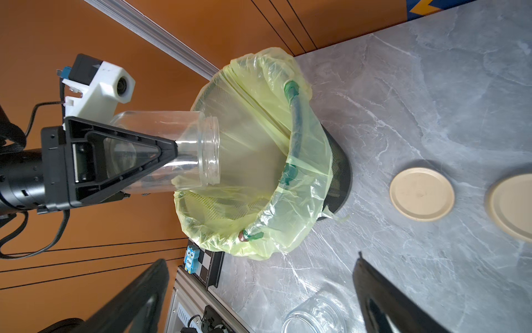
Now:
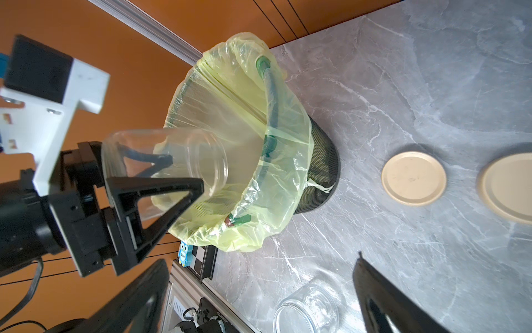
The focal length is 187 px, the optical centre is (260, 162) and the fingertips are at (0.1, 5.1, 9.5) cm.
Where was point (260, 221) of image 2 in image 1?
[271, 238]
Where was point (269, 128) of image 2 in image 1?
[292, 158]
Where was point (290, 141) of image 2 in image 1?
[310, 171]
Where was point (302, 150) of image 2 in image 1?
[320, 180]
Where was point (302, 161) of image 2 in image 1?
[319, 190]
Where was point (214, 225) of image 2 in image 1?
[228, 237]
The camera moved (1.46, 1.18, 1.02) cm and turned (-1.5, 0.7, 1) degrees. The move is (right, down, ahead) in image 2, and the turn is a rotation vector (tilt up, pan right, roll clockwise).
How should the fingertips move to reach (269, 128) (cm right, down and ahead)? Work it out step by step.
In image 1: (292, 158)
Lens distortion: small, but non-square pixels can throw off triangulation
Depth ≈ 16.3 cm
Right of the camera ≈ 0.8 cm
Down from the camera ≈ -2.7 cm
From the fingertips = (right, down, depth) - fingertips = (0.8, -2.7, 16.3) - (0.1, 5.1, 9.5) = (0.7, -7.8, 6.8) cm
Between the fingers? no
